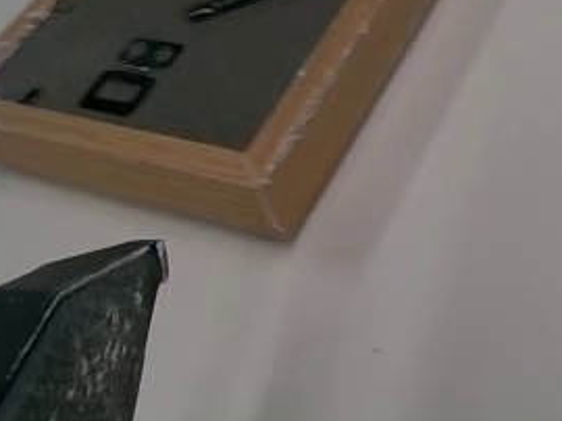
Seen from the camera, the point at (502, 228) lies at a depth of 16.8 centimetres.
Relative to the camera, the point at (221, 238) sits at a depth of 19.6 centimetres.
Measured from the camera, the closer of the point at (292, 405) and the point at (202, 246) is the point at (292, 405).
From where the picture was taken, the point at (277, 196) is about 17.4 centimetres away.
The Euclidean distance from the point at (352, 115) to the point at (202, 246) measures 4.7 centimetres.
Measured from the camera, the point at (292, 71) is 18.4 centimetres away.
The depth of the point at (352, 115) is 19.3 centimetres.
